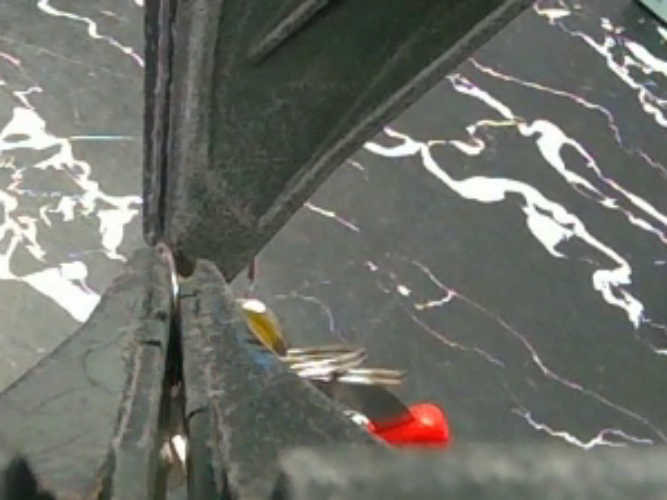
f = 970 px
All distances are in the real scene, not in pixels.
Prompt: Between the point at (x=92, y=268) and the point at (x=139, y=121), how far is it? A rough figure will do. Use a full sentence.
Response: The estimated distance from the point at (x=92, y=268) to the point at (x=139, y=121) is 3 in.

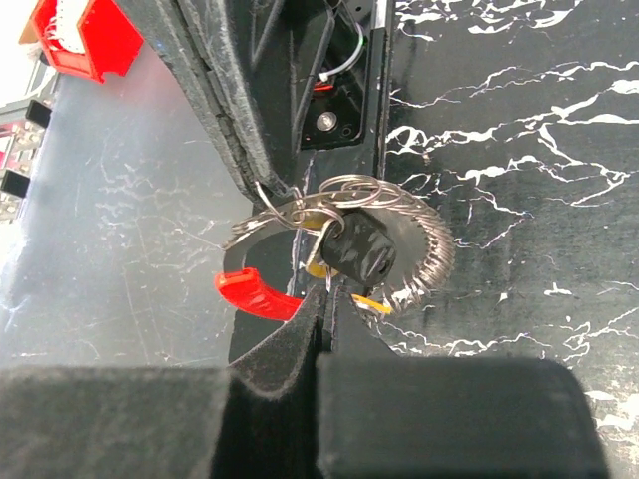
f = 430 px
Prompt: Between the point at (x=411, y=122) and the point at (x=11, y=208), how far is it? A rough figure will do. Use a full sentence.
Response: The estimated distance from the point at (x=411, y=122) to the point at (x=11, y=208) is 22 in.

